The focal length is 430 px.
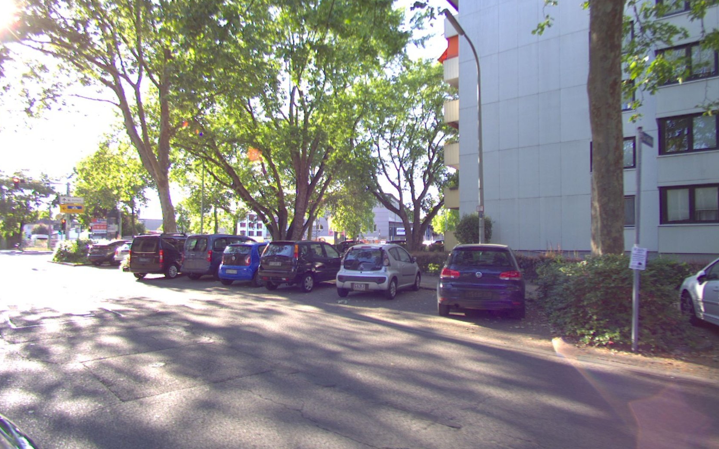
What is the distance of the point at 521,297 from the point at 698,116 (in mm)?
14574

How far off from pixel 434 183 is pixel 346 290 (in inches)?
1527

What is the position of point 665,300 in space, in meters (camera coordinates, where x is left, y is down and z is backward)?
(-4.52, 1.09, -6.32)

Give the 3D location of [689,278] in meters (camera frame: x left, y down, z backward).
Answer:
(-6.19, 0.98, -8.04)

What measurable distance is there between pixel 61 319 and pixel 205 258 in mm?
8003

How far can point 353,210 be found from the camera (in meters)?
59.1

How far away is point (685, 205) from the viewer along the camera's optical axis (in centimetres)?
1695

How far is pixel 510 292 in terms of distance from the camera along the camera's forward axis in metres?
7.91

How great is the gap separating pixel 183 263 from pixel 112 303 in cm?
621

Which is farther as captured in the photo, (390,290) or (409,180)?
(409,180)

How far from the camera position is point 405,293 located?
12516 millimetres

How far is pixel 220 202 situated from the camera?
5192cm

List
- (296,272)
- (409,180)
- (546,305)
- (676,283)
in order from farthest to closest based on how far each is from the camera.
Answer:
(409,180) → (296,272) → (546,305) → (676,283)

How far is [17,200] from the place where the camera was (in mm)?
57241

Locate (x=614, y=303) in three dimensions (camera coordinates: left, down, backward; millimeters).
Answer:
(-3904, 1179, -6568)

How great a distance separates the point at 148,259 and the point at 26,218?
56.7 metres

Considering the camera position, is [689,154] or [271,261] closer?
[271,261]

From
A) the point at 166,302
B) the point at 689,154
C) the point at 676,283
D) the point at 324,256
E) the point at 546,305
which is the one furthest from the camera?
the point at 689,154

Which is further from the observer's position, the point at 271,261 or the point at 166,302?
the point at 271,261

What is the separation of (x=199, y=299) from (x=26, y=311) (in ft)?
12.1

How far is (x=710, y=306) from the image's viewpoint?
7319 millimetres

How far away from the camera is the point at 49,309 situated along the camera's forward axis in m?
9.37

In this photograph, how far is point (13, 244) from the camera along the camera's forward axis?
66762 mm
